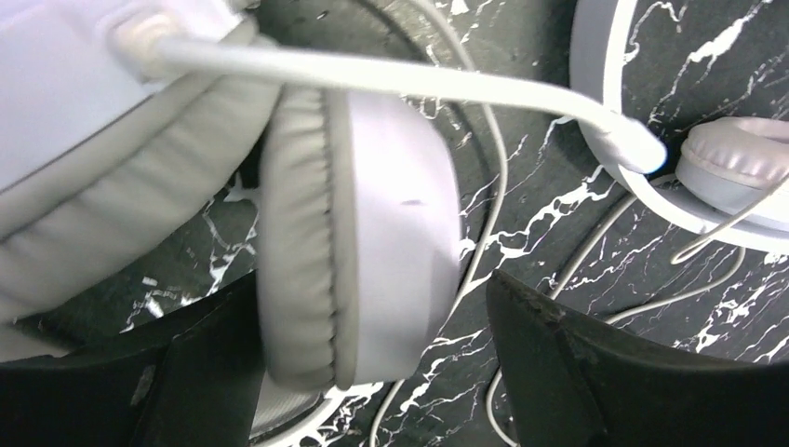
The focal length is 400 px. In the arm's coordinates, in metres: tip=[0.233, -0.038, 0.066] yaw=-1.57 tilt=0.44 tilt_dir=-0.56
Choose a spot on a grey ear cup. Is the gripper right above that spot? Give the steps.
Grey ear cup: at (360, 223)
Going straight down, the gripper lands at: (356, 213)
Gap right in the image: about -0.014 m
Gap up in the image: about 0.045 m (as if seen from straight overhead; perspective puts the point's pixel below the landing spot)
Image right, in the arm's axes = (cos(yaw), sin(yaw)) = (cos(-1.57), sin(-1.57)) = (0.001, -1.000)
Image up, in the arm's axes = (-sin(yaw), cos(yaw)) = (1.000, 0.001)
Move = gap right * image right + gap up * image up = -0.014 * (0.001, -1.000) + 0.045 * (1.000, 0.001) = (0.045, 0.014) m
Goal = tip + move = (0.233, -0.038) + (0.045, 0.014) = (0.278, -0.024) m
Distance to move = sqrt(0.045^2 + 0.014^2) = 0.047 m
Lined up (within 0.02 m)? 0.047 >= 0.02, so no
